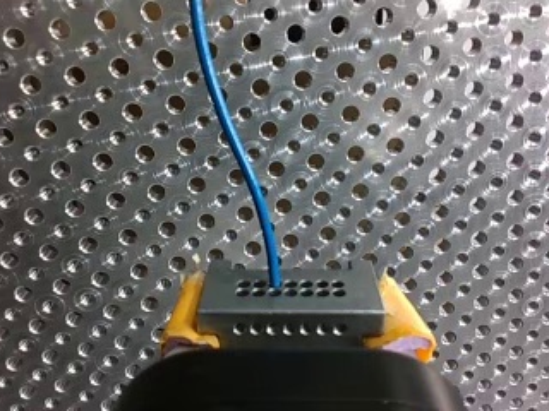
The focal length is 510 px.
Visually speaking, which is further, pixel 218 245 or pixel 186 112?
pixel 218 245

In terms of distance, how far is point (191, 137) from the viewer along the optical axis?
24.8 cm

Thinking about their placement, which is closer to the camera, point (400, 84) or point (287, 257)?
point (400, 84)

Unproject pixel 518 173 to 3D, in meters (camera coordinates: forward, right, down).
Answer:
(0.265, 0.126, -0.016)

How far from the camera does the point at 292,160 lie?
0.835 feet

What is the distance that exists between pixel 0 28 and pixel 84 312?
143 millimetres

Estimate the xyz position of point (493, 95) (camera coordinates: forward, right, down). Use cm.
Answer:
(25.1, 10.6, -5.3)

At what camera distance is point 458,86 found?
0.812 ft

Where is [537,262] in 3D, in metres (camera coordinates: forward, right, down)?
(0.285, 0.146, 0.032)

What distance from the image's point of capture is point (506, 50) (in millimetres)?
244

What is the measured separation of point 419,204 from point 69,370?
212mm

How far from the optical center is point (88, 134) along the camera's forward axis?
0.244 metres

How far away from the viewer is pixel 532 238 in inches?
11.01

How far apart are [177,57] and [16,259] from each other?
0.132 metres

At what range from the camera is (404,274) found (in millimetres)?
282

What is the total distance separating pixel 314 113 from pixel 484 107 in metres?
0.083

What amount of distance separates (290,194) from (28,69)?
5.18 inches

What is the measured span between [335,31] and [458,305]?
165mm

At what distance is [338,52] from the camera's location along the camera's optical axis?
0.783 feet

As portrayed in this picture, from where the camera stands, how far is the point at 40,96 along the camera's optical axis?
23.6 centimetres

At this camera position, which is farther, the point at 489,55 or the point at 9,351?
the point at 9,351
